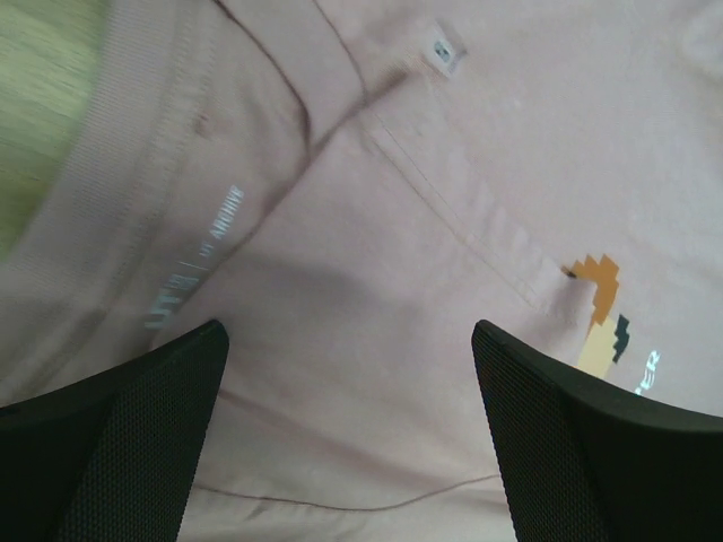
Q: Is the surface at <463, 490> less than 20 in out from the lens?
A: yes
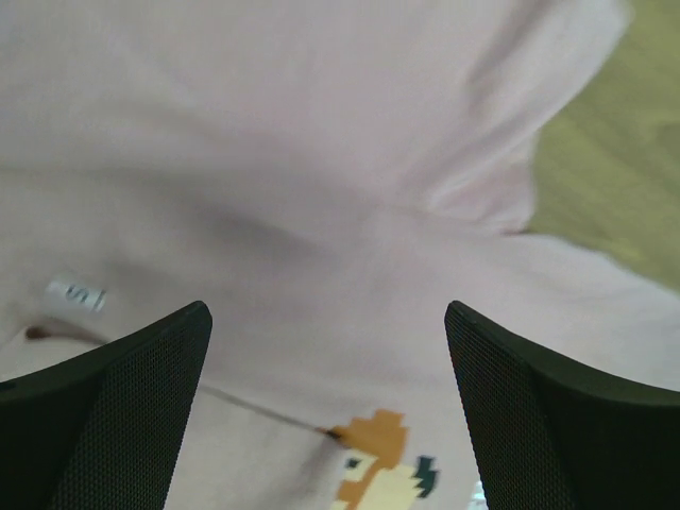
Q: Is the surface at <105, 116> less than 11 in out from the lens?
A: yes
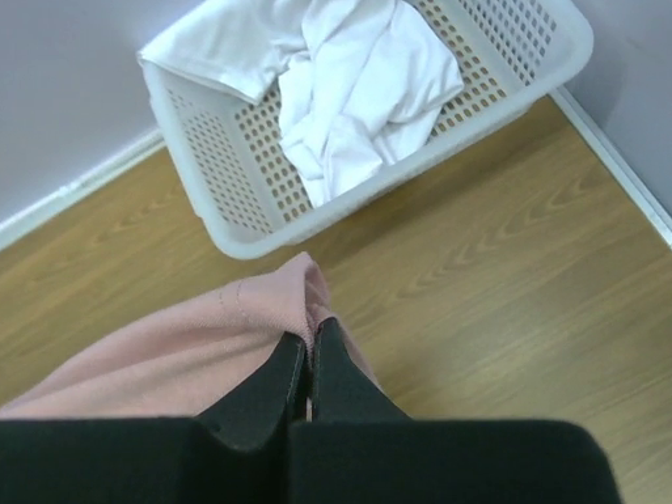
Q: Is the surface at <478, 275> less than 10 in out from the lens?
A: no
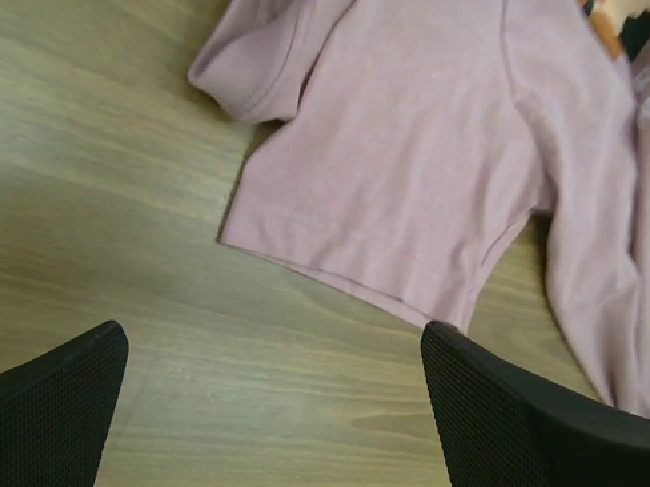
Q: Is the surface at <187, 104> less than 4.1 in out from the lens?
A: no
